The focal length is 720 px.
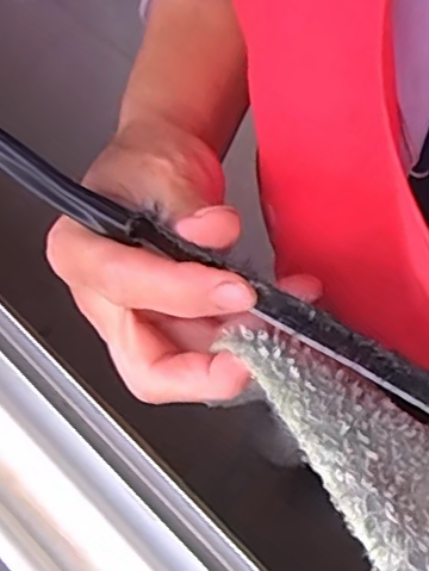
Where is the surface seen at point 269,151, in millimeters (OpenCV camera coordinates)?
(24, -57, 314)

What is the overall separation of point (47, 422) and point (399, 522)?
164mm

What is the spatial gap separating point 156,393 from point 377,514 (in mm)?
92

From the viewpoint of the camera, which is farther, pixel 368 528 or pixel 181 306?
pixel 181 306

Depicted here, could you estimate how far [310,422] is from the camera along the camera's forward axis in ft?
0.72

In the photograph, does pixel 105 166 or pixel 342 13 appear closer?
pixel 342 13

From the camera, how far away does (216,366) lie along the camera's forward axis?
0.25 metres

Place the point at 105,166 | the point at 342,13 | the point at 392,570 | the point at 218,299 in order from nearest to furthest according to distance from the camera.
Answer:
the point at 392,570 < the point at 218,299 < the point at 342,13 < the point at 105,166

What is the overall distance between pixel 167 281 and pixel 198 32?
165 millimetres

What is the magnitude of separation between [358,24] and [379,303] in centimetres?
10.5

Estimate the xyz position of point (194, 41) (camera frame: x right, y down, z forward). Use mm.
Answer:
(-8, -111, 343)

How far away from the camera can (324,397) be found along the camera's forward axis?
22.7 cm

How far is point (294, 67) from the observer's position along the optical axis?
282 mm

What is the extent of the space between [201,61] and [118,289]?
14.7cm

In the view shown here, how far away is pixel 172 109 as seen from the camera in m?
0.32

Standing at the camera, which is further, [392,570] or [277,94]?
[277,94]

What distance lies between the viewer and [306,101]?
0.28m

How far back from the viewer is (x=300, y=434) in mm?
220

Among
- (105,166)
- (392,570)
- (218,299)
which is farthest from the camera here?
(105,166)

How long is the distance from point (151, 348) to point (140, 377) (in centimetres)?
1.1

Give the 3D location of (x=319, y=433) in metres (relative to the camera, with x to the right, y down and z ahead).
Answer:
(0.032, 0.045, 0.217)

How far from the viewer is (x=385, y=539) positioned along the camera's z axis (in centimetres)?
19.4

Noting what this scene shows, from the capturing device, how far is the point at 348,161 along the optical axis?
27.3 centimetres
